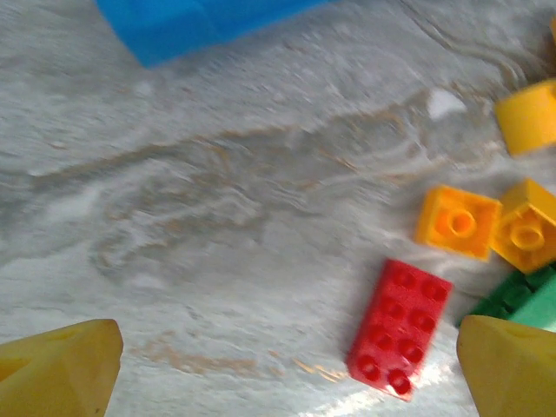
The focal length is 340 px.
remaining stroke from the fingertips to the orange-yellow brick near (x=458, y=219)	88 mm
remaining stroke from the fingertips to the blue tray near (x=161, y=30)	113 mm
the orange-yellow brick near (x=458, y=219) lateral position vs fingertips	right 89 mm
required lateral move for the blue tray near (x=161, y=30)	left
